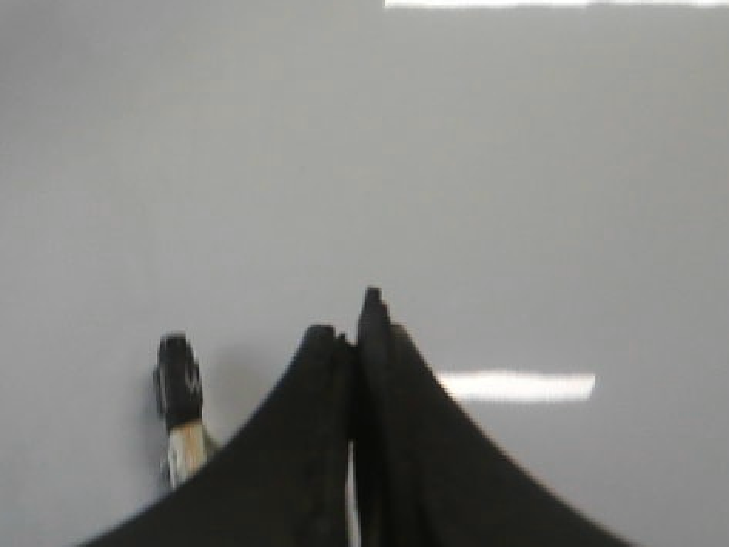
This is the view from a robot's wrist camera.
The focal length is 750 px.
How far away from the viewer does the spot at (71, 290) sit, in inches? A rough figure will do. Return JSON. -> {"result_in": 15}
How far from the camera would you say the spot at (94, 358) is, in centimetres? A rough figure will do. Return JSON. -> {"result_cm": 38}
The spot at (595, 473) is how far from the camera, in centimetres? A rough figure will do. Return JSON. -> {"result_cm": 39}
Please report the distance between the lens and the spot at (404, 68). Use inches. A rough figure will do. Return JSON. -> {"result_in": 17}
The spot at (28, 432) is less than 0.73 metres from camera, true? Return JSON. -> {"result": true}
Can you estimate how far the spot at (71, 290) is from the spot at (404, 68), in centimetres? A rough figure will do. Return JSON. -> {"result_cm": 22}
